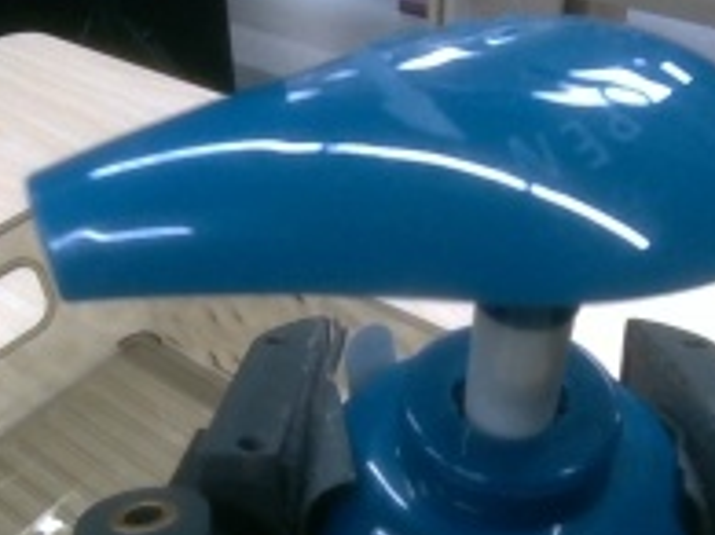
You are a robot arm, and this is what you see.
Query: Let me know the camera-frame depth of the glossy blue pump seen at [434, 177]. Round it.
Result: about 6cm
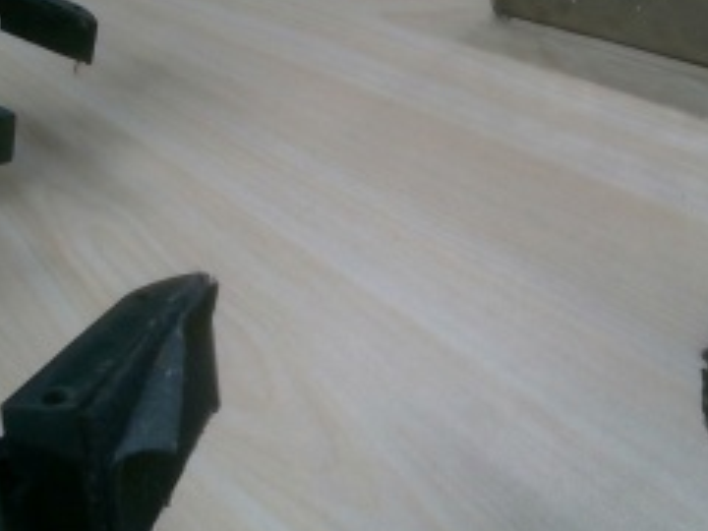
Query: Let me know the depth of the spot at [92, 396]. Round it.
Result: about 7cm
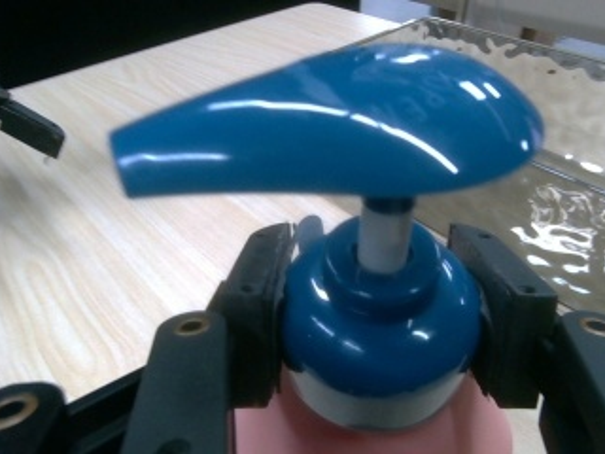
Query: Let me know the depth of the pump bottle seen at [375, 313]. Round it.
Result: about 7cm
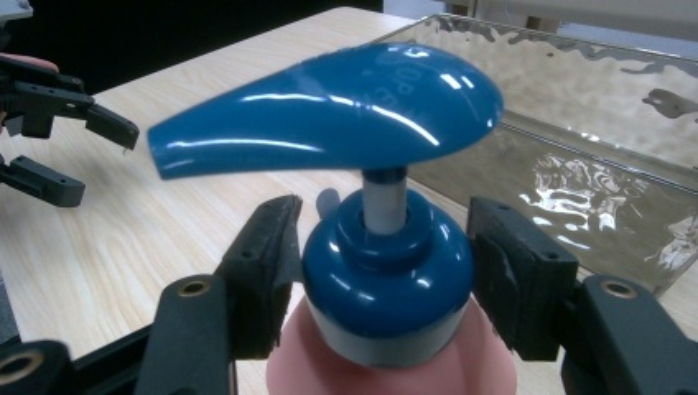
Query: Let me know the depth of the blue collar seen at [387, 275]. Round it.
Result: about 7cm
